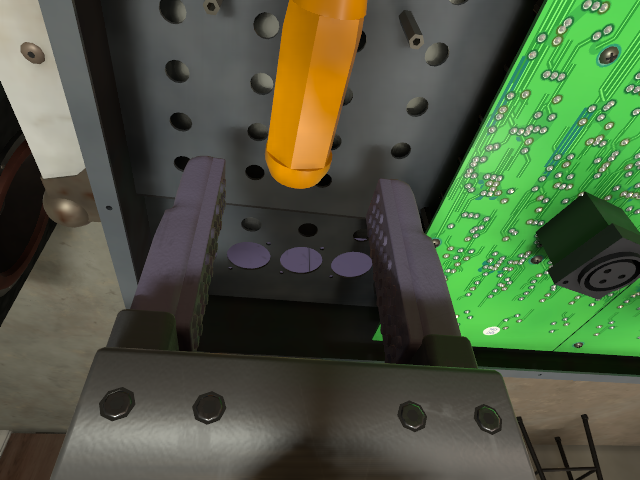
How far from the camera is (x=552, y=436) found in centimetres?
221.4

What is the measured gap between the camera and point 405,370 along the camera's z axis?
7.2 cm

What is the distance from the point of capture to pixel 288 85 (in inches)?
5.15

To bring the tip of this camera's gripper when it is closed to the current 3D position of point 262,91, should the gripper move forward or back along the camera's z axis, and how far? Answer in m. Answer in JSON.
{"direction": "forward", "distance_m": 0.043}

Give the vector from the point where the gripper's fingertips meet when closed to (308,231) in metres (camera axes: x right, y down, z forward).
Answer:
(0.000, 0.011, 0.103)

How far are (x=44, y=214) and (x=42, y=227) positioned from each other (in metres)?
0.03

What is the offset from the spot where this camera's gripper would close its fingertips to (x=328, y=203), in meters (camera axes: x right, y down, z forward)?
(0.010, -0.001, 0.064)

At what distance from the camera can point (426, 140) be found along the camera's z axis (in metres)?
0.17

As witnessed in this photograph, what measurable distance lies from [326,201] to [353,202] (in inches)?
0.49

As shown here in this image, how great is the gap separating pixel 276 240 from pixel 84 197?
9.6cm

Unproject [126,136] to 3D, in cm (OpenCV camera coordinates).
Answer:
(-7.5, -4.0, 16.4)

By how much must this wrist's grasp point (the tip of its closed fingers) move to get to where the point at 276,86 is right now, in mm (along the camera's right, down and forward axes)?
(-8, -33, 6)

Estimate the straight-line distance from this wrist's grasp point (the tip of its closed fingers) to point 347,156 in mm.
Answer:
52

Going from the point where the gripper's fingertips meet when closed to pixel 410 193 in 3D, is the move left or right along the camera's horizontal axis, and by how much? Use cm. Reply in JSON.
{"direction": "right", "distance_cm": 3.2}

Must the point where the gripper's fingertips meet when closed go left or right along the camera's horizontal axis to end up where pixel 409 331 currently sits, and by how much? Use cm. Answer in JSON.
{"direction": "right", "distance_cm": 2.5}

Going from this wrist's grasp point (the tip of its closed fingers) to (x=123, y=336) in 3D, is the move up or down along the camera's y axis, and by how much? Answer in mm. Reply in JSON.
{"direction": "down", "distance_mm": 33}

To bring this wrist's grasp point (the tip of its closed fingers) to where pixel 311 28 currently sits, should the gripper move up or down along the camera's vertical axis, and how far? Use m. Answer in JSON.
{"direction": "up", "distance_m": 0.042}

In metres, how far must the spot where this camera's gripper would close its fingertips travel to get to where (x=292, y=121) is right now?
0.02

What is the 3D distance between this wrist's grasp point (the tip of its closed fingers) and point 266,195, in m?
0.06

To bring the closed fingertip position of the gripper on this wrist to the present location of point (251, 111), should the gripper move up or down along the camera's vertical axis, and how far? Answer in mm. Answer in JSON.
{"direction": "up", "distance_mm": 32}
